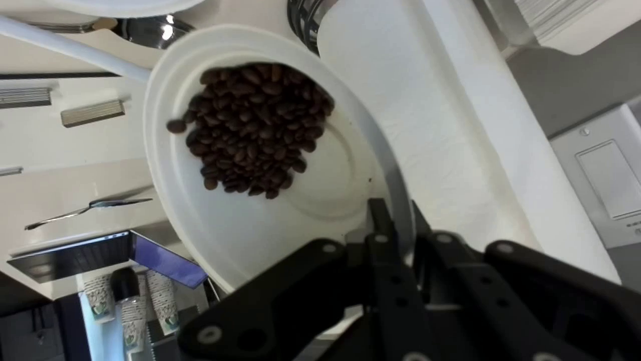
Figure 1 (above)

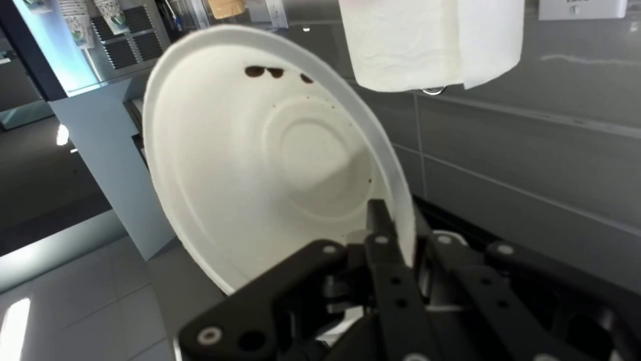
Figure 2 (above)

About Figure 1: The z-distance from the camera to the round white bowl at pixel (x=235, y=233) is two hundred thirty-nine millimetres.
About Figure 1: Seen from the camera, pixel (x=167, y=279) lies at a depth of one thousand five hundred twelve millimetres.
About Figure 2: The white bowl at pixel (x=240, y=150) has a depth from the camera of two hundred twenty-four millimetres.
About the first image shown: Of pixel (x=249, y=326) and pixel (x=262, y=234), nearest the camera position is pixel (x=249, y=326).
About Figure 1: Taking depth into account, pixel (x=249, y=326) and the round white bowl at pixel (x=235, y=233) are one hundred fifty-seven millimetres apart.
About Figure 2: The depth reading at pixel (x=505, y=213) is five hundred four millimetres.
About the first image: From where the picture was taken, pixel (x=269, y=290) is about ninety-nine millimetres away.
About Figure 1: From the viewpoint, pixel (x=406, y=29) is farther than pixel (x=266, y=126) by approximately sixty-six millimetres.
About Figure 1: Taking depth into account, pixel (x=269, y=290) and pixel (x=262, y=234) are one hundred forty-three millimetres apart.
